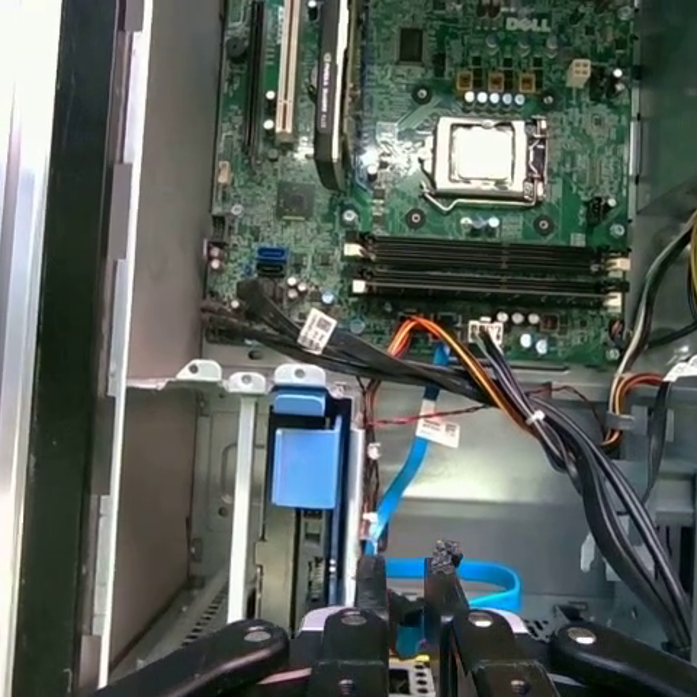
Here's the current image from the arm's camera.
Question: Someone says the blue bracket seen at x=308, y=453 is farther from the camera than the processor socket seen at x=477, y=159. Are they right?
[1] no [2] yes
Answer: [1]

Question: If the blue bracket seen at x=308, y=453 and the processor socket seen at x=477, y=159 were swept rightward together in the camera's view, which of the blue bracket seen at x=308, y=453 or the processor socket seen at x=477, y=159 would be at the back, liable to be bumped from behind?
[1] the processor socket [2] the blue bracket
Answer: [2]

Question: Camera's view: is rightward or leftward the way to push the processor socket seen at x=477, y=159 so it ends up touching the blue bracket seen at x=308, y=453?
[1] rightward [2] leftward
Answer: [2]

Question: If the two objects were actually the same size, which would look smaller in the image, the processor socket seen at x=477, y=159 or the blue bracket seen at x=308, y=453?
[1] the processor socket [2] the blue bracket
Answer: [1]

